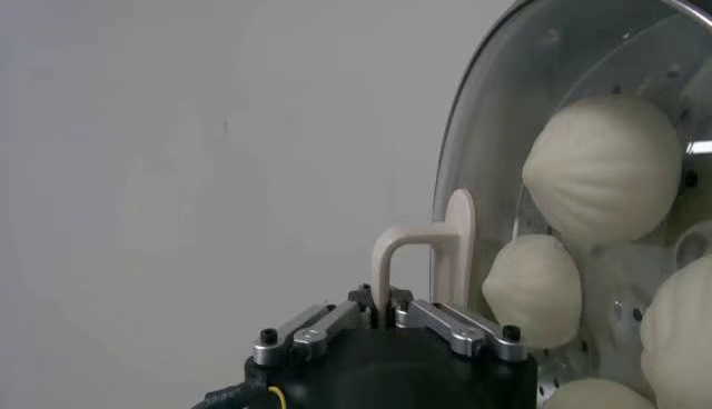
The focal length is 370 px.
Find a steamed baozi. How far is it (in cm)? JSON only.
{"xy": [602, 167], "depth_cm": 16.8}
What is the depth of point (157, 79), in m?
0.460
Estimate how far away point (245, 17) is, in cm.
45.8
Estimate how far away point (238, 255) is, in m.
0.477
